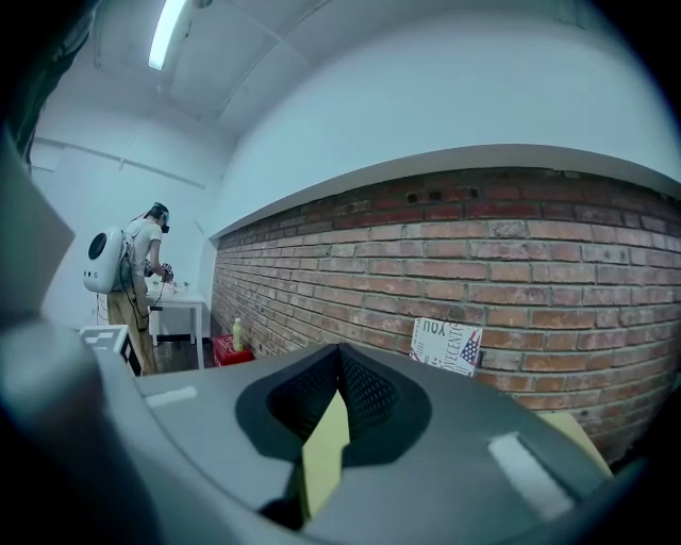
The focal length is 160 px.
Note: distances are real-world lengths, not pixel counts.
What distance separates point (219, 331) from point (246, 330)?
0.786m

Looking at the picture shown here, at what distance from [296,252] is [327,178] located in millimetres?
388

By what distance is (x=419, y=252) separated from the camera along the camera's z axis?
44.4cm

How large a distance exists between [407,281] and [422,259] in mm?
80

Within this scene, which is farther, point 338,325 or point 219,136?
point 219,136

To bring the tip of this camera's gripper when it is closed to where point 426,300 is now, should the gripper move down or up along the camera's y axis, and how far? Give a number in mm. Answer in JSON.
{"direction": "down", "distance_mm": 38}

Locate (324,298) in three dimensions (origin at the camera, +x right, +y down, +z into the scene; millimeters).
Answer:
(-64, 121, 633)

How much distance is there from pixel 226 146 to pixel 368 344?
305.7 cm

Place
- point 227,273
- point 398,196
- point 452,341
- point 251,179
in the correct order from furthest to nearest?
point 227,273 > point 251,179 > point 398,196 > point 452,341

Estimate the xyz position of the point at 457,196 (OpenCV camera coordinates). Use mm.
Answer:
(343, -211, 389)

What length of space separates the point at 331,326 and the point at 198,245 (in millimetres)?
2171

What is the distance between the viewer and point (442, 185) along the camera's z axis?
41.6 cm

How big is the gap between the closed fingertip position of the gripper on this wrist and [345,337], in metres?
0.487

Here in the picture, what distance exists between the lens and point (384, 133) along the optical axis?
1.323 ft

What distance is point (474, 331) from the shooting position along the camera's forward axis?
272mm

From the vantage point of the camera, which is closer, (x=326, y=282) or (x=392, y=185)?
(x=392, y=185)

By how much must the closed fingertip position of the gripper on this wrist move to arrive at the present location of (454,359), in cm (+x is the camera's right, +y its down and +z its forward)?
(26.6, 15.2, 18.3)

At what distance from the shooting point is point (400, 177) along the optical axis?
460 millimetres

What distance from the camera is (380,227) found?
529mm

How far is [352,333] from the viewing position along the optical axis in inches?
21.17

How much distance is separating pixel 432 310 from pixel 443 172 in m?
0.423

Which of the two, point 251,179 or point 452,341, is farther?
point 251,179

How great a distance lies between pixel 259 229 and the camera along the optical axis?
107.2 centimetres

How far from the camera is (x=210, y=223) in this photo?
177.7cm

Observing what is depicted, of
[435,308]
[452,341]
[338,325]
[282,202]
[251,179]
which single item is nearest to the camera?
[452,341]

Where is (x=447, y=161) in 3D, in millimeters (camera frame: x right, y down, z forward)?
(289, -289, 339)

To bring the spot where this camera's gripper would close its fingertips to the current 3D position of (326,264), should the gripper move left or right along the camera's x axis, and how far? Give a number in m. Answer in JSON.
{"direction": "left", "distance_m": 0.049}
